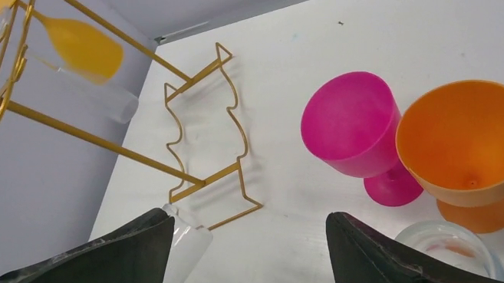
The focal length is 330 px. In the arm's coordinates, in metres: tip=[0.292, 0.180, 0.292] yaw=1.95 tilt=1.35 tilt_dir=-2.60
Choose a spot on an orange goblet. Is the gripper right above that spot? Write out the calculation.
Orange goblet: pixel (467, 133)
Spot straight below the gripper: (402, 281)
Offset right in the image: about 0.094 m
Offset up in the image: about 0.101 m
Image right, in the arm's axes = (cos(yaw), sin(yaw)) = (cos(1.95), sin(1.95)) = (-0.370, 0.929)
Image up, in the arm's axes = (-sin(yaw), cos(yaw)) = (-0.929, -0.370)
Move = offset right * image right + offset up * image up = 0.094 * (-0.370, 0.929) + 0.101 * (-0.929, -0.370) = (-0.129, 0.050) m
Goal = tip + move = (0.292, 0.180) + (-0.129, 0.050) = (0.163, 0.230) m
Distance to move = sqrt((-0.129)^2 + 0.050^2) = 0.138 m
Lined up (within 0.02 m)? 0.138 >= 0.02, so no
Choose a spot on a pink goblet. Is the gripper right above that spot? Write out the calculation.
Pink goblet: pixel (352, 116)
Spot straight below the gripper: (402, 281)
Offset right in the image: about 0.006 m (measured in the arm's xy plane; from this camera angle, the point appears left of the landing spot)
Offset up in the image: about 0.146 m
Image right, in the arm's axes = (cos(yaw), sin(yaw)) = (cos(1.95), sin(1.95)) = (-0.370, 0.929)
Image up, in the arm's axes = (-sin(yaw), cos(yaw)) = (-0.929, -0.370)
Move = offset right * image right + offset up * image up = 0.006 * (-0.370, 0.929) + 0.146 * (-0.929, -0.370) = (-0.138, -0.048) m
Goal = tip + move = (0.292, 0.180) + (-0.138, -0.048) = (0.154, 0.132) m
Distance to move = sqrt((-0.138)^2 + (-0.048)^2) = 0.146 m
Lined up (within 0.02 m)? 0.146 >= 0.02, so no
